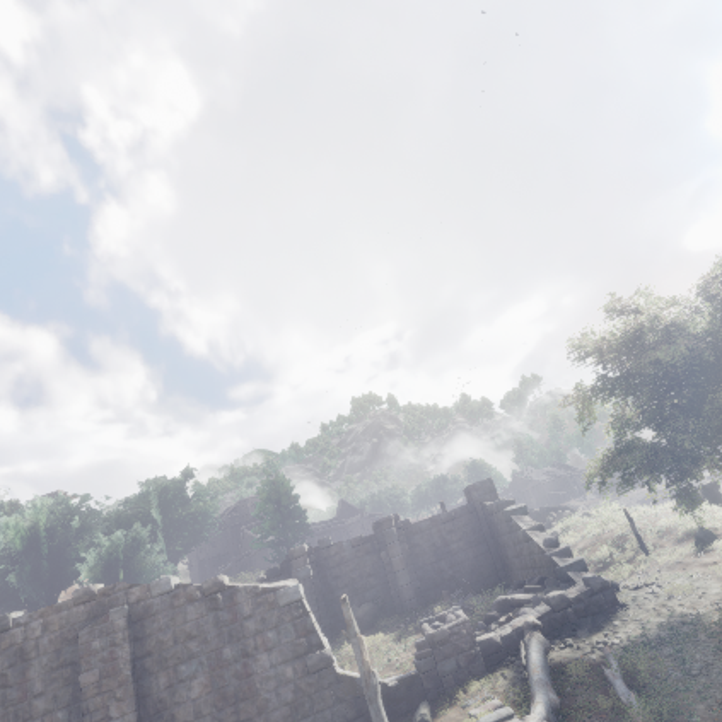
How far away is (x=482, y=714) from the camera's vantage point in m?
13.8

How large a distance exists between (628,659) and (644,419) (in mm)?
7573

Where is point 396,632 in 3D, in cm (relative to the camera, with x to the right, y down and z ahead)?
(152, 1050, 2261)

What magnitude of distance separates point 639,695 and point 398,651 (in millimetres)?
10083

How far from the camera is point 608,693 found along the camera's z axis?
13.2 metres

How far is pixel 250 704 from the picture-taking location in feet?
54.0

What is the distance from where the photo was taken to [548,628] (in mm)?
17063

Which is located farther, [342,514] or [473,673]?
[342,514]

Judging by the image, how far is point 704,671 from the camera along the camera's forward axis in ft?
41.0

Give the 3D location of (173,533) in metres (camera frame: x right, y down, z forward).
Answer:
(-18.57, 17.02, 58.31)

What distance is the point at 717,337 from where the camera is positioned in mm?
14738

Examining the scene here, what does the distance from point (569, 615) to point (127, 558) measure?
37.4 m

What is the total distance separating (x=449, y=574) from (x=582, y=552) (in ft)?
22.7

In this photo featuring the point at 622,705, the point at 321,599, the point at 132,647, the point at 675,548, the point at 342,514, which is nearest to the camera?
the point at 622,705

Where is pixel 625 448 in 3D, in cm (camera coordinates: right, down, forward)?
(893, 288, 1823)

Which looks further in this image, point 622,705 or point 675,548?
point 675,548

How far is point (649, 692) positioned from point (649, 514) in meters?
17.5

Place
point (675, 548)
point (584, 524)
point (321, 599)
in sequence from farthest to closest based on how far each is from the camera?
point (584, 524)
point (321, 599)
point (675, 548)

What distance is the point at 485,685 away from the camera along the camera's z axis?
52.0 ft

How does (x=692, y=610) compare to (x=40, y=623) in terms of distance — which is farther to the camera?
(x=40, y=623)

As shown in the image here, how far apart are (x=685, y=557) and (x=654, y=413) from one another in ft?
23.8

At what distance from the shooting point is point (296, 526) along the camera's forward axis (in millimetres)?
42257

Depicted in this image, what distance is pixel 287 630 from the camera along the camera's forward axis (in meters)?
17.1
